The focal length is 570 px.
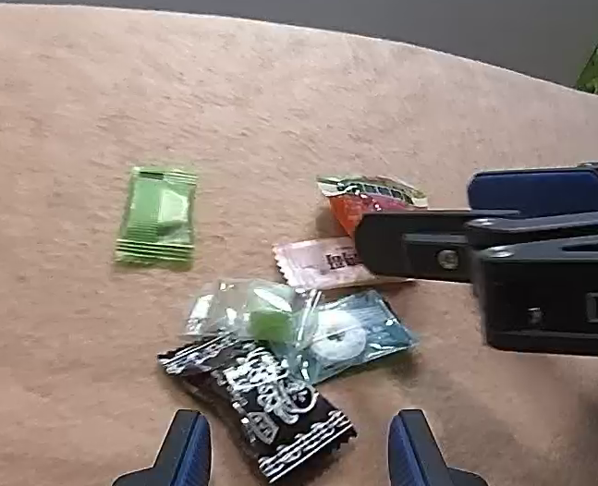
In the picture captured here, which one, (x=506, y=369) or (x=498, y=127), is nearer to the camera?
(x=506, y=369)

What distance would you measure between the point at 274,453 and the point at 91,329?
0.208 feet

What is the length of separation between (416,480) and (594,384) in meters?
0.13

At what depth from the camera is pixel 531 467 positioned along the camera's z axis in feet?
0.51

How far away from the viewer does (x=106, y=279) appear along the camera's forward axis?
6.57 inches

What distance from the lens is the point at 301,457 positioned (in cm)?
13.3

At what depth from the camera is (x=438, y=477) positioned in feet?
0.29

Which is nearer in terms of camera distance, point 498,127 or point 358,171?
point 358,171

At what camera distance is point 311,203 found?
21.5 cm

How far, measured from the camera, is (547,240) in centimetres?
10.1

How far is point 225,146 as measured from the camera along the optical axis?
0.743ft

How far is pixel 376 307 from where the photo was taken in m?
0.18

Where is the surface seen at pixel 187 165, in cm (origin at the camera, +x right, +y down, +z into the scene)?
(-4.2, -3.0, 21.3)

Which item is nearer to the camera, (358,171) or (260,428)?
(260,428)

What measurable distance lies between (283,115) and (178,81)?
2.01 inches

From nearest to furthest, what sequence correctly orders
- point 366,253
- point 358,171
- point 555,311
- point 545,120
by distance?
point 555,311
point 366,253
point 358,171
point 545,120

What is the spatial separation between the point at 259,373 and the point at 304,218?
7.7 centimetres

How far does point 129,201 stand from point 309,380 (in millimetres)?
87

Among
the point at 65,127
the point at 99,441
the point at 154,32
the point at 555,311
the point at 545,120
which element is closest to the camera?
the point at 555,311

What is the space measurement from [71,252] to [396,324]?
106 mm

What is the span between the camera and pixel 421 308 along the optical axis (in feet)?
0.63

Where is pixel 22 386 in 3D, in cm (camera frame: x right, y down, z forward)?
(-7.3, 3.7, 13.4)

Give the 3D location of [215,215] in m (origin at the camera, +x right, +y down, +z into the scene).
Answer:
(-0.029, -0.010, 0.199)
